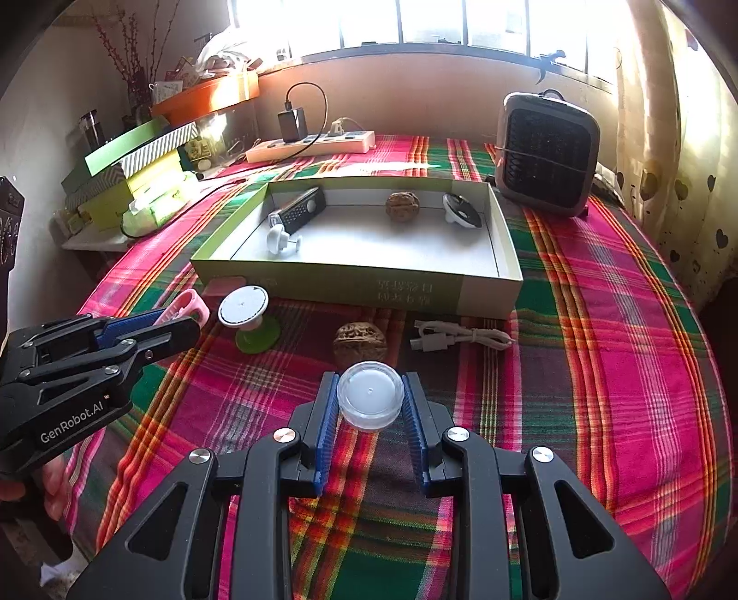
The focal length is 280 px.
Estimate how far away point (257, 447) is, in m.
0.072
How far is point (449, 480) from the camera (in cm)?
6.5
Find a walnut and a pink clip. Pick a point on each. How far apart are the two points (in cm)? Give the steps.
Walnut: at (357, 342), depth: about 14.6 cm
Pink clip: at (188, 305), depth: about 14.5 cm
Offset in the image plane: about 10.3 cm
Depth offset = 14.6 - 14.5 = 0.1 cm
Distance = sqrt(offset in the image plane^2 + depth offset^2) = sqrt(10.3^2 + 0.1^2) = 10.3 cm
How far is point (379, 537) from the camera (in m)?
0.098
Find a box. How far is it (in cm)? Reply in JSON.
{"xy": [419, 250], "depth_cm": 22.9}
